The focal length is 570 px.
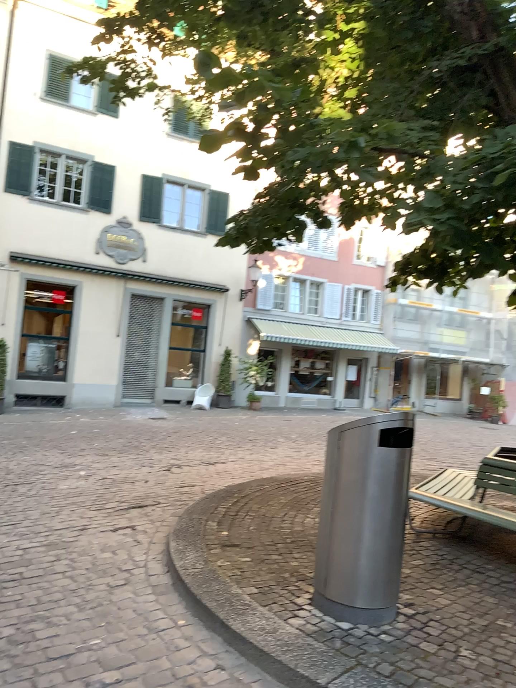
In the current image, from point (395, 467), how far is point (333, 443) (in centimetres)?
37

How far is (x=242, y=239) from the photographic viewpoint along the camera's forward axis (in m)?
4.41

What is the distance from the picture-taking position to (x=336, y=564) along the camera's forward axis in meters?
3.26

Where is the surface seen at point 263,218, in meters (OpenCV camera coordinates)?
(0.05, -0.92, 4.45)

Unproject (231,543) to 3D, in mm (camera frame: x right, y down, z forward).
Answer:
(-195, 1557, 4316)

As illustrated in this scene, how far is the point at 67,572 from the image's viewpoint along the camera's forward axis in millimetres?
3854

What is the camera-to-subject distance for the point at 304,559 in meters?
4.05

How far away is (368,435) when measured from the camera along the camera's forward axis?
3.26m

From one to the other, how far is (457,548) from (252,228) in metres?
2.96

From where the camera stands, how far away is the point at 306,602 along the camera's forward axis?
3.29 m

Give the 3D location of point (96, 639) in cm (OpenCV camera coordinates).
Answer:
(-84, 159, 300)

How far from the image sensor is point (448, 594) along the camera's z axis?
3.59 meters

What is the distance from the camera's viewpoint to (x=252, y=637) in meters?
2.92

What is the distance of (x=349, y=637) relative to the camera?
292cm
